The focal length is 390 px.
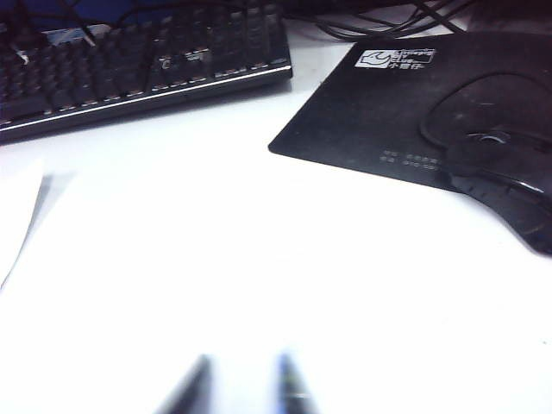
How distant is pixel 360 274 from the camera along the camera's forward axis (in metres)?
0.23

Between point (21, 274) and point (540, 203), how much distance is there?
33.3 cm

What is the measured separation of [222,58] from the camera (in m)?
0.39

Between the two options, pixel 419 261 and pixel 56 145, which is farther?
pixel 56 145

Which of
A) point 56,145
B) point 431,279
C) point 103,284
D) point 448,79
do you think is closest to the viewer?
point 431,279

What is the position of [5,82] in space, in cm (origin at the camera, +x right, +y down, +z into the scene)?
(-30.1, -13.5, 42.9)

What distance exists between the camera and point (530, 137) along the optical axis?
0.25 meters

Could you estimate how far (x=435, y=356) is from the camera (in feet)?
0.63

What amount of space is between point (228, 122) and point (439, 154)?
0.644ft

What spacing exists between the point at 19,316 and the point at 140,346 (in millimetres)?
93

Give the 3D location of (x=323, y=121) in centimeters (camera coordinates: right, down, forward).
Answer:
(3.8, -7.6, 35.2)

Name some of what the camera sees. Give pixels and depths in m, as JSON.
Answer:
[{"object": "keyboard", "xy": [138, 68], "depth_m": 0.405}]

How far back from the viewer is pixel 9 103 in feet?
1.32

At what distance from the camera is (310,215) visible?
0.27m

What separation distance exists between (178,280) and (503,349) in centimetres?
18.4

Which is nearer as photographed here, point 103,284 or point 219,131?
point 103,284

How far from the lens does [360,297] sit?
0.22m

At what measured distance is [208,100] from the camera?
0.42 m
